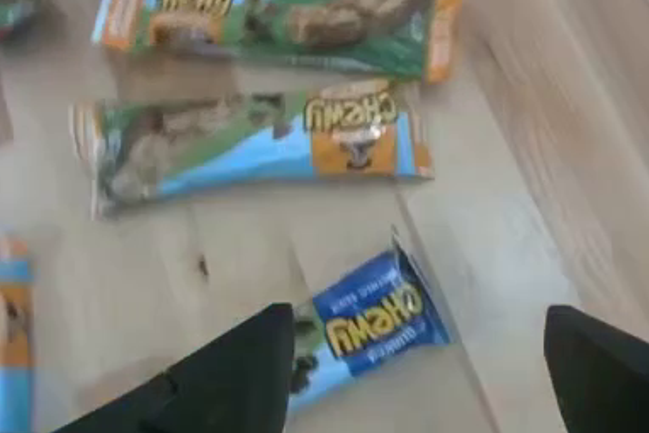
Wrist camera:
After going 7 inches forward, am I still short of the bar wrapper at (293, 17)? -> no
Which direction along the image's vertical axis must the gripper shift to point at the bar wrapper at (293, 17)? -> In this camera frame, the fingers aim at the bar wrapper at (293, 17) once they move up.
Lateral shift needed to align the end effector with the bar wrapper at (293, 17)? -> Laterally, the bar wrapper at (293, 17) lies away from the gripper tips by 1.5 inches left.
